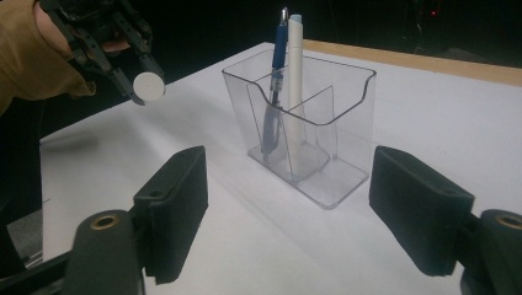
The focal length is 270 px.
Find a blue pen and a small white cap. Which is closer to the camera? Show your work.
Blue pen: at (271, 125), depth ≈ 22.6 cm
Small white cap: at (149, 85), depth ≈ 27.2 cm
Compare the depths: 22.6 < 27.2
Closer to the camera: blue pen
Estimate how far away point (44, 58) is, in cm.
31.6
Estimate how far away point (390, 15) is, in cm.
141.7
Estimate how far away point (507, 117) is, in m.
0.27
